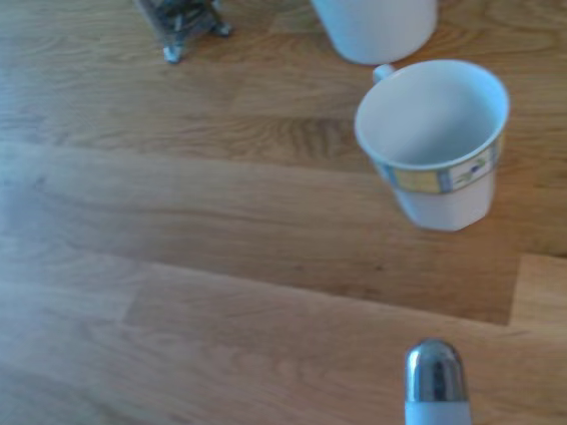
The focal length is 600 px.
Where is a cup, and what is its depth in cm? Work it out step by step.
Pixel: (439, 139)
Edges: (412, 221), (442, 59)
Size in the image = √((442 − 412)² + (221 − 59)²) = 165 px
Actual size ≈ 9.9 cm
Distance = focal length × actual size / size in the image = 600 × 9.9 / 165 = 36.0 cm
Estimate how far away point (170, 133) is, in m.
0.512
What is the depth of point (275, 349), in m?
0.368
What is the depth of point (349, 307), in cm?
37.1
